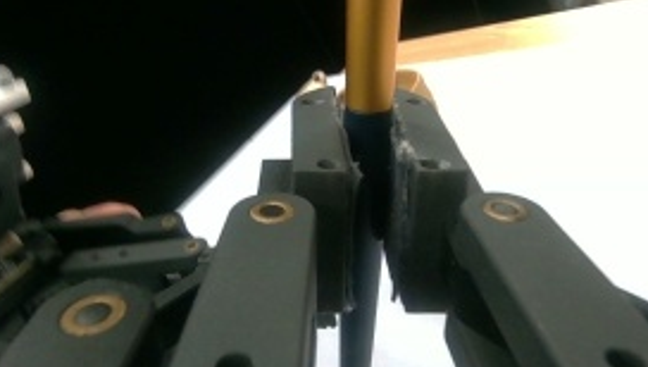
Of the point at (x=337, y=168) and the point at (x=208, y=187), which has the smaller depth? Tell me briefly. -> The closer one is the point at (x=337, y=168).
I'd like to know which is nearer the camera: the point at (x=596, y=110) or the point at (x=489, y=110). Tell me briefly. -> I'd say the point at (x=596, y=110).
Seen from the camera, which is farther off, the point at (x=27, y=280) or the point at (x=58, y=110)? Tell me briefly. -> My answer is the point at (x=58, y=110).
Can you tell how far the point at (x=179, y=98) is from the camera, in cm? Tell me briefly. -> That's 118.7 cm.
